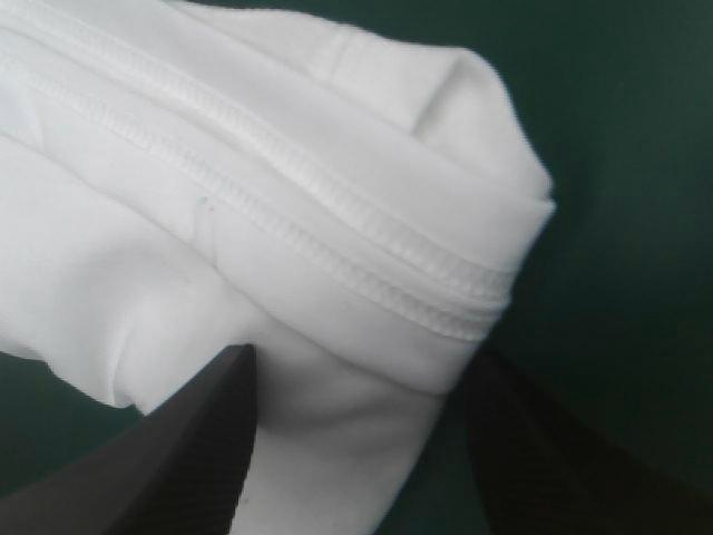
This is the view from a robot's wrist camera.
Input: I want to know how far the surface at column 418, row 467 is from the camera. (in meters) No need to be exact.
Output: I'd estimate 0.13 meters.
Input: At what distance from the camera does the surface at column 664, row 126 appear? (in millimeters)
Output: Estimated at 99 millimeters.
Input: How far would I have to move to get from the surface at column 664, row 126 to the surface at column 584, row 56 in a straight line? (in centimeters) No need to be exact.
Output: My estimate is 2 centimeters.
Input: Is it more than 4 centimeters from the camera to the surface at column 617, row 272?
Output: yes
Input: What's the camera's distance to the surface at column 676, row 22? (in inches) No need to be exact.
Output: It's roughly 4 inches from the lens.
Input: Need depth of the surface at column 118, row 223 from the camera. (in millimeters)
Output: Roughly 133 millimeters from the viewpoint.
